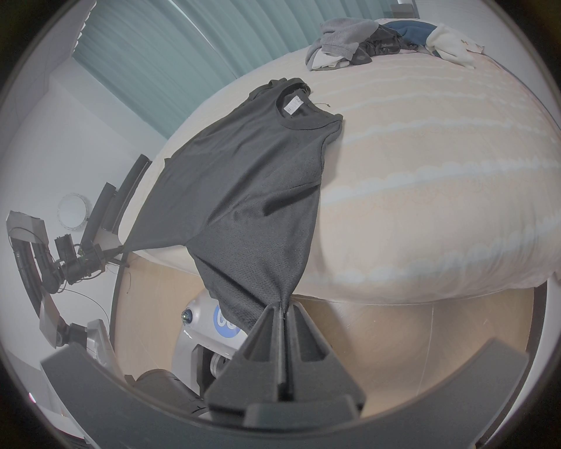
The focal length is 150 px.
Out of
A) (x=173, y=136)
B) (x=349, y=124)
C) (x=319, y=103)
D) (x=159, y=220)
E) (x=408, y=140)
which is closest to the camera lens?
(x=408, y=140)

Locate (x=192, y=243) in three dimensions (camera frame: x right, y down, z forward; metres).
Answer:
(-0.116, 0.025, 0.183)

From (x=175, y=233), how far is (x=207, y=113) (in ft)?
2.341

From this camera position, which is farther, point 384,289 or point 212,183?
point 212,183

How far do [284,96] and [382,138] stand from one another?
0.215m

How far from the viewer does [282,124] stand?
21.8 cm

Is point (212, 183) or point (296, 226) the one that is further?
point (212, 183)

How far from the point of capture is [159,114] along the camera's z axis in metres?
1.478

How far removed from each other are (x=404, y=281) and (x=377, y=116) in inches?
7.52

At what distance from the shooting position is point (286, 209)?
0.142m

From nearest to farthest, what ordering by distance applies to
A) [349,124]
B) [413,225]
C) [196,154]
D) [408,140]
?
[413,225], [408,140], [349,124], [196,154]

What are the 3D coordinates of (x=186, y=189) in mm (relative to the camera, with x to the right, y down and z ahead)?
(-187, -71, 269)

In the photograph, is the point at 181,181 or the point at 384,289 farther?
the point at 181,181

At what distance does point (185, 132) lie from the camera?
2.123ft

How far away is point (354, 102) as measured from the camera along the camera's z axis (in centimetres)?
17.6

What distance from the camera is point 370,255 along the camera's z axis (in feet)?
0.344

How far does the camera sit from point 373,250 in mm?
104

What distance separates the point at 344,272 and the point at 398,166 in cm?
10.8

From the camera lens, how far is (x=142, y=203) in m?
0.481

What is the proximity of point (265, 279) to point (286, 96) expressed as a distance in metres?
0.317

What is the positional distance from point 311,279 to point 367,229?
0.066 m

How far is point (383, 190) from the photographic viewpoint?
0.112 meters

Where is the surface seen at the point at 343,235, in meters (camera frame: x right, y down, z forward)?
(0.051, 0.009, 0.117)
